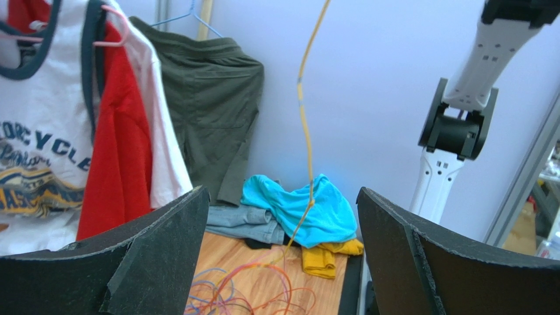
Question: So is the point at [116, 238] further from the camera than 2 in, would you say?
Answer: yes

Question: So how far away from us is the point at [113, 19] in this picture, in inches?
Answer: 12.6 in

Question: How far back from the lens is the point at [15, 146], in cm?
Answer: 41.4 cm

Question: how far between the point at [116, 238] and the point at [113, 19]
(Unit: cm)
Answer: 33.5 cm

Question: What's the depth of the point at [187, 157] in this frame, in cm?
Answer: 79.0 cm

